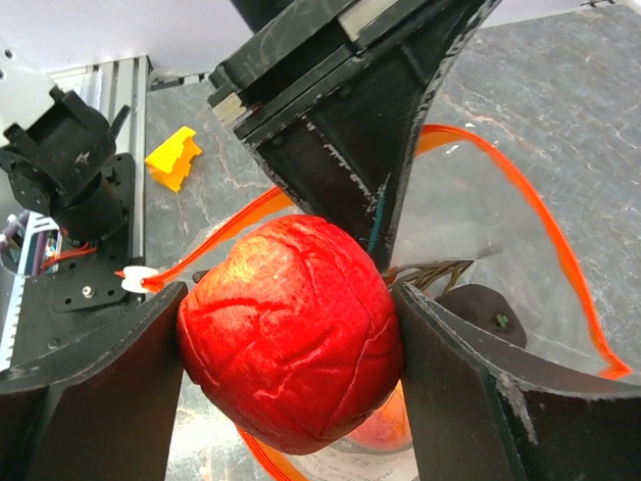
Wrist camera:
Operator: In terms of depth, which comes first from the camera: pixel (370, 55) or pixel (213, 438)?
Robot: Pixel (370, 55).
Operator: does pixel (279, 330) sit closer to the lens than pixel (90, 154) does
Answer yes or no.
Robot: Yes.
Operator: Check the photo: how much farther is pixel (27, 337) than pixel (282, 322)?
Robot: Around 269 millimetres.
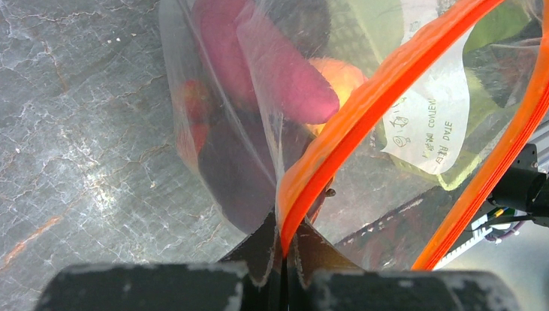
Operator: In terms of depth, which comes first from the camera: pixel (151, 61) or pixel (318, 243)?
Robot: Pixel (318, 243).
Operator: does pixel (194, 98) sit closer to the lens than pixel (391, 227) does
Answer yes or no.
Robot: Yes.
Operator: Check the photo: how much farther is pixel (155, 210) than pixel (275, 263)?
Robot: Around 239 millimetres.
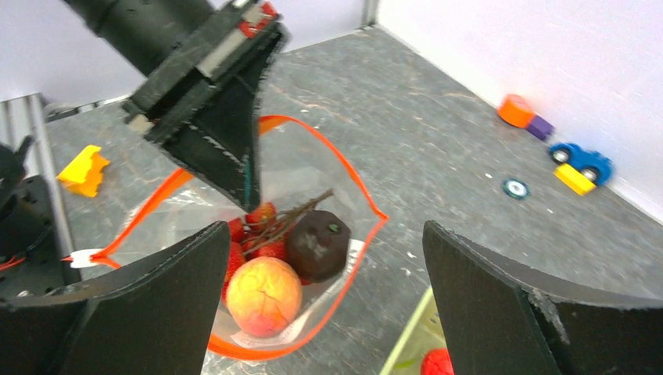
Operator: In terms of depth, which comes first from the camera: pixel (30, 19) or pixel (230, 205)?
Robot: Pixel (230, 205).
Operator: does pixel (272, 107) sit closer to the lens than pixel (120, 164) does
Answer yes or no.
Robot: No.
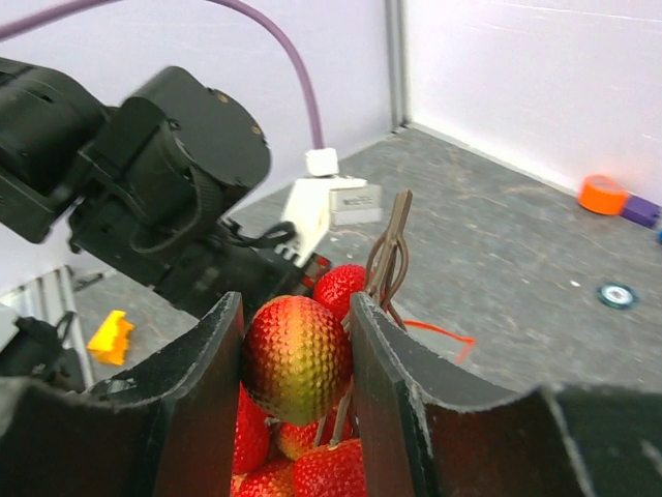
Operator: In terms of depth, which comes first from the camera: pixel (56, 78) or pixel (522, 29)?
Robot: Pixel (56, 78).
Operator: does pixel (605, 230) sit closer to the lens than pixel (461, 152) does
Answer yes or no.
Robot: Yes.
